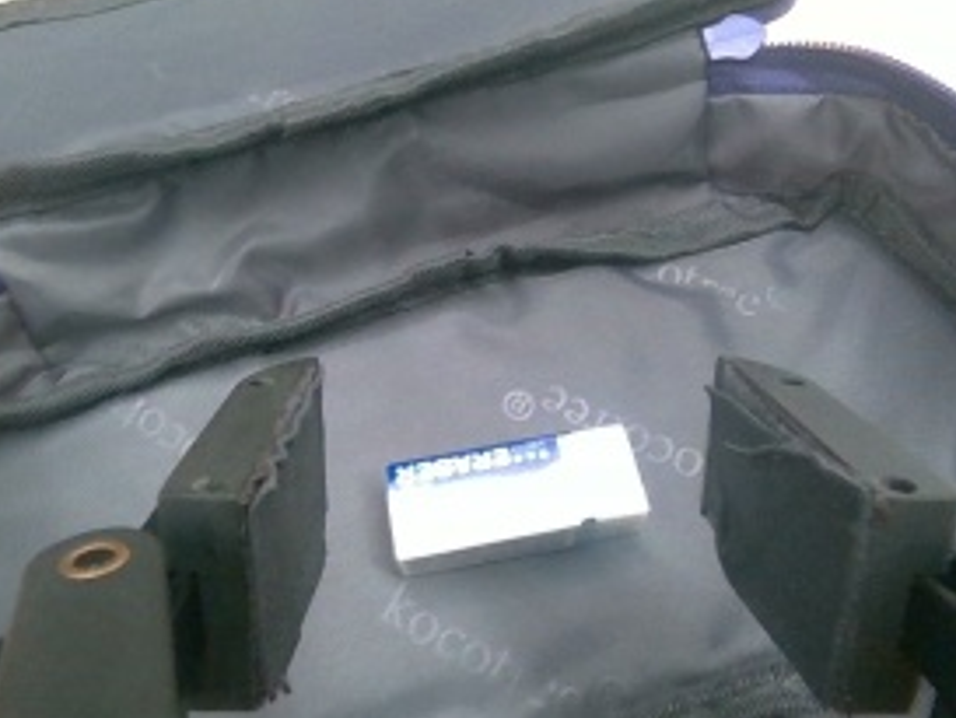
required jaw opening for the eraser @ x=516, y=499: 0.019 m
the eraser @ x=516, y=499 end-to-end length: 0.044 m
